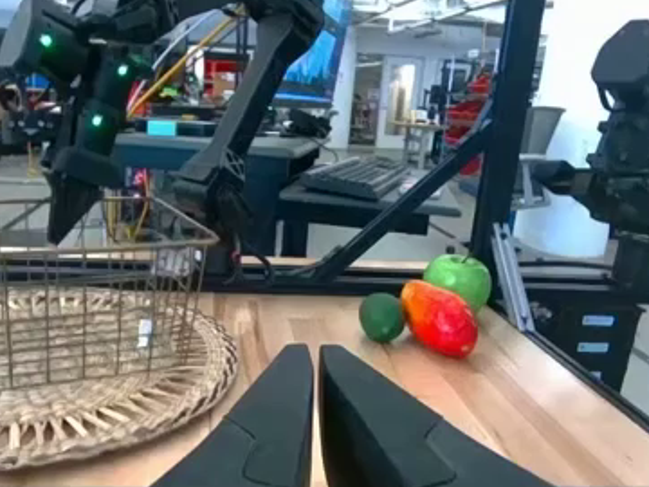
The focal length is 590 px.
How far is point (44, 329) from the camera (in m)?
0.450
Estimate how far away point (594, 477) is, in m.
0.342
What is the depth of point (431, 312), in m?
0.466
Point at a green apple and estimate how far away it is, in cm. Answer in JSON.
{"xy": [457, 271], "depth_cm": 52.9}
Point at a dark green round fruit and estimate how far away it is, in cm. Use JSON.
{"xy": [379, 312], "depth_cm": 47.0}
